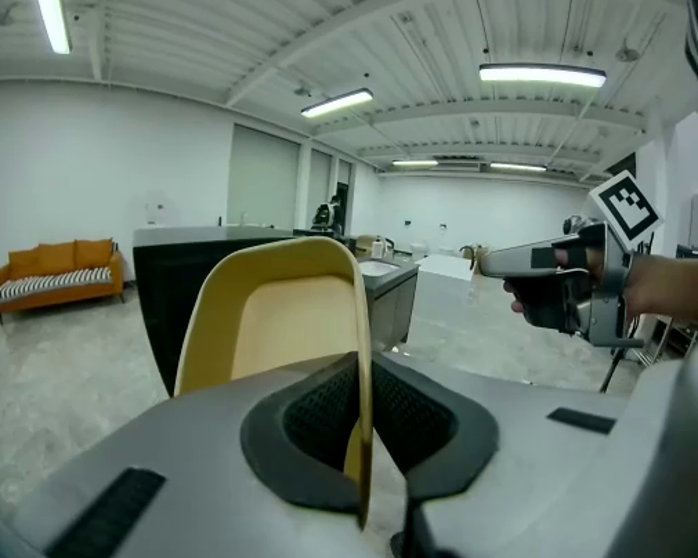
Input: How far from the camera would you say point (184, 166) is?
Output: Seen from the camera, point (184, 166) lies at a depth of 2.35 metres.
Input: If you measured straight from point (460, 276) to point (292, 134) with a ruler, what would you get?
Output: Straight-line distance, point (460, 276) to point (292, 134): 4.12 metres.
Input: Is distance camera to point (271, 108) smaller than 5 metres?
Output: yes
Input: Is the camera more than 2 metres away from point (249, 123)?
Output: yes
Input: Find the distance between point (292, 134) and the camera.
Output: Seen from the camera, point (292, 134) lies at a depth of 3.63 metres.
